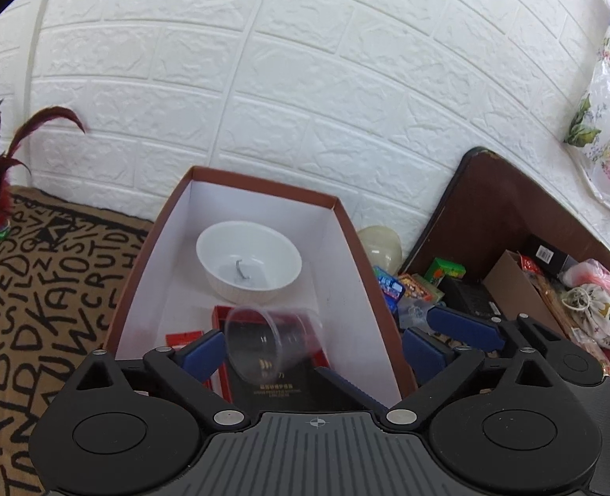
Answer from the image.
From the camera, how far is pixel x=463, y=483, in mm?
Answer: The distance from the camera to pixel x=463, y=483 is 35 millimeters.
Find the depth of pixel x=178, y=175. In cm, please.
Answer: From the viewpoint of this photo, pixel x=178, y=175 is 35.3 centimeters away.
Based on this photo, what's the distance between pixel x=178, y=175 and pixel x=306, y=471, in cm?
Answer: A straight line from pixel x=178, y=175 to pixel x=306, y=471 would be 37.7 centimeters long.
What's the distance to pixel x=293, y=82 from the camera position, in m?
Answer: Relative to the camera, pixel x=293, y=82 sits at a depth of 0.299 meters.
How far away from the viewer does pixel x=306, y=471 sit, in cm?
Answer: In camera coordinates, pixel x=306, y=471 has a depth of 4.3 centimeters.
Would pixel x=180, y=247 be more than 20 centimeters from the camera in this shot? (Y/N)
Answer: Y
